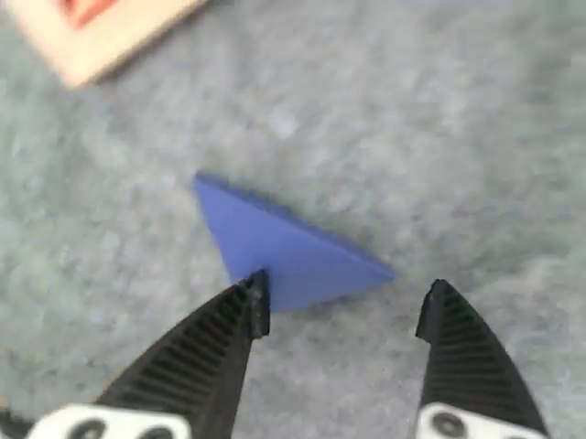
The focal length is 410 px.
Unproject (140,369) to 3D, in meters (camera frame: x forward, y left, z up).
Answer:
(0.086, 0.031, -0.032)

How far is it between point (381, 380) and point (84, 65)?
136 mm

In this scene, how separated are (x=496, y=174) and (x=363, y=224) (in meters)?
0.043

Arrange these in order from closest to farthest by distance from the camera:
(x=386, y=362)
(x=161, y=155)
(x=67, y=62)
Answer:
(x=67, y=62), (x=161, y=155), (x=386, y=362)

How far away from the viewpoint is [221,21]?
0.349 feet

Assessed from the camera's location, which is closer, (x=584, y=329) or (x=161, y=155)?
(x=161, y=155)

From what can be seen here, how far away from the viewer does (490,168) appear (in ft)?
0.417

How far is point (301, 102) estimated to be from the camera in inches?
4.54

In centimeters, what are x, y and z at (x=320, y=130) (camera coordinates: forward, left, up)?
(11.8, -0.9, 2.4)

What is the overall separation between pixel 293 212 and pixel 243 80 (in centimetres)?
4.1

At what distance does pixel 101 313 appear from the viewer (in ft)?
0.432

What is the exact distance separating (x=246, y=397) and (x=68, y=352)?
61 mm

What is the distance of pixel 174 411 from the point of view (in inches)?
3.06

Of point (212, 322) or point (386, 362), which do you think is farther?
point (386, 362)

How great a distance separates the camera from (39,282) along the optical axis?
0.126 metres

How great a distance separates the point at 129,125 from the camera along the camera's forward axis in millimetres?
113

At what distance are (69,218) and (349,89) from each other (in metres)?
0.088

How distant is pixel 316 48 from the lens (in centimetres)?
11.1

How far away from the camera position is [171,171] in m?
0.118

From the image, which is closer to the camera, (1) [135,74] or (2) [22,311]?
(1) [135,74]

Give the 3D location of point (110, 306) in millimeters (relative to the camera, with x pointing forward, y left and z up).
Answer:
(131, 56, -29)

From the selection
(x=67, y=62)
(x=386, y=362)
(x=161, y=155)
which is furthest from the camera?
(x=386, y=362)

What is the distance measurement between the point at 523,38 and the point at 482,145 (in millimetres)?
30
